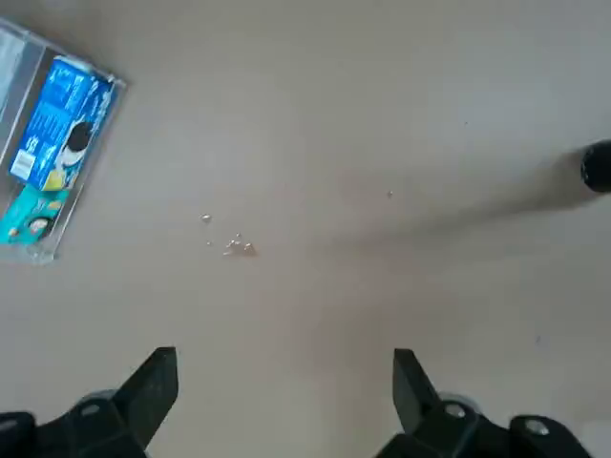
depth of point <94, 94>
Give it in inches. A rough figure will do.
approx. 20 in
How much distance separates the camera from point <576, 71> in inches? A rough figure will do.
approx. 22 in
Estimate the true distance between point <139, 53> and point <576, 71>. Give it in inches. A rough figure will do.
approx. 26 in
Roughly how far is point <46, 202> from point <566, 254> in the actual scene in inches? A rough figure will do.
approx. 33 in
